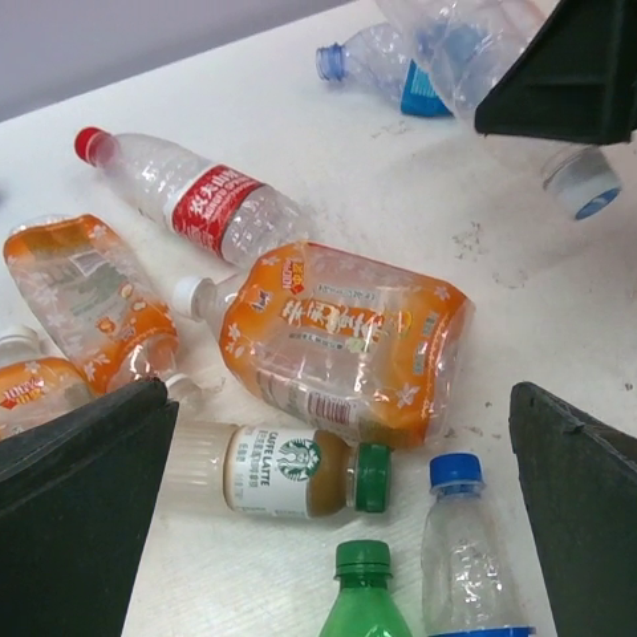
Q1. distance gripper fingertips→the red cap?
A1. 17.5 inches

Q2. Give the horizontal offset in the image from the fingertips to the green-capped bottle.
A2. right: 0.3 inches

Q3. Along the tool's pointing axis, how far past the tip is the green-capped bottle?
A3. 0.6 inches

